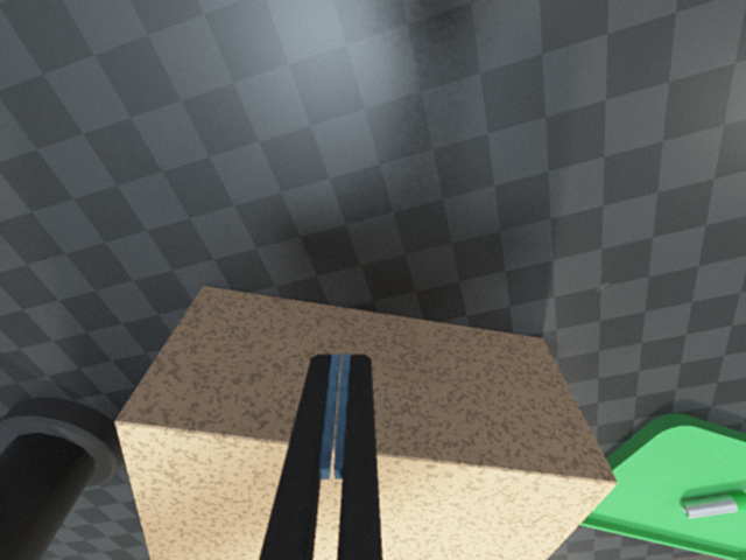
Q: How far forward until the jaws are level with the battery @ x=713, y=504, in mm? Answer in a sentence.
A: Moving straight along its axis, the tool tip reaches the level of the battery @ x=713, y=504 after 80 millimeters.
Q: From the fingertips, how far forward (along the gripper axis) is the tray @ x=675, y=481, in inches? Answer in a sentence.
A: Depth-wise, along the approach, the tray @ x=675, y=481 lies in front of the fingers by 3.6 inches.
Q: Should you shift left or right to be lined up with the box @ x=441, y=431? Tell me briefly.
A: The box @ x=441, y=431 is positioned to the gripper's right.
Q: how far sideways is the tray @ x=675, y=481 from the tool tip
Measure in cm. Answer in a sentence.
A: With respect to the gripper tips, the lateral displacement of the tray @ x=675, y=481 is 27.1 centimeters to the right.
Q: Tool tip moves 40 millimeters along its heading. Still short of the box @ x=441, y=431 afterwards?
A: No
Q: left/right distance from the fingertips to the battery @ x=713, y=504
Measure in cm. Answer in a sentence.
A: The lateral shift required before the jaws line up with the battery @ x=713, y=504 is 30.6 centimeters to the right.
